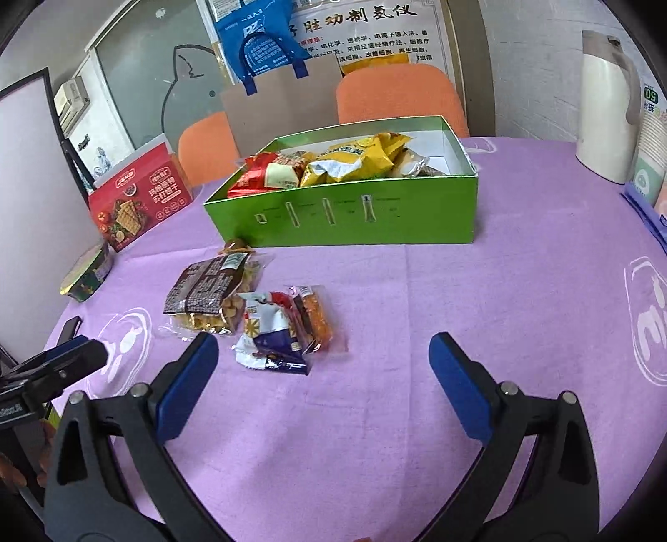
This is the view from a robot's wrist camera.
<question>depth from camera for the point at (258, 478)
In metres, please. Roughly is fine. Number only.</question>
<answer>0.11</answer>
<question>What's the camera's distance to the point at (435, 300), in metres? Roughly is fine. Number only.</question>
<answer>0.18</answer>
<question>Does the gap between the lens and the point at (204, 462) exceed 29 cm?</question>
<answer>Nope</answer>
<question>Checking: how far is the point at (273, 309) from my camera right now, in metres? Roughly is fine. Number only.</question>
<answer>0.17</answer>
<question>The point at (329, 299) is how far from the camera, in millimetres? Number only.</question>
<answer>209</answer>
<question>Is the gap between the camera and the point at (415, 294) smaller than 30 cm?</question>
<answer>Yep</answer>
